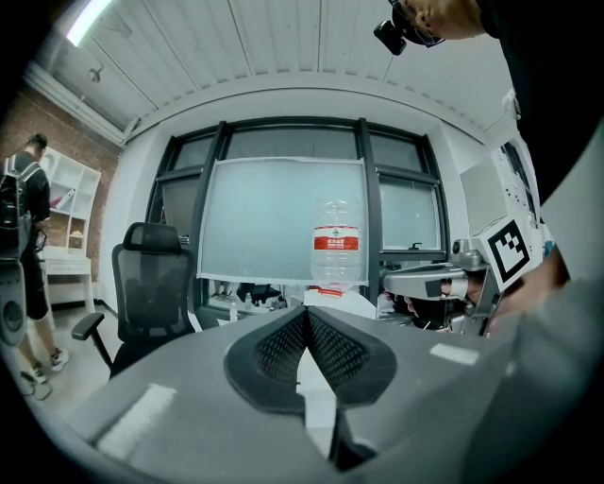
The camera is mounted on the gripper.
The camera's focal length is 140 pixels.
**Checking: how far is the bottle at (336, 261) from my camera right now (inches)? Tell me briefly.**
The bottle at (336, 261) sits 22.4 inches from the camera.

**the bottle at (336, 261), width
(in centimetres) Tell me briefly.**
In reality, the bottle at (336, 261) is 20.3 centimetres wide.

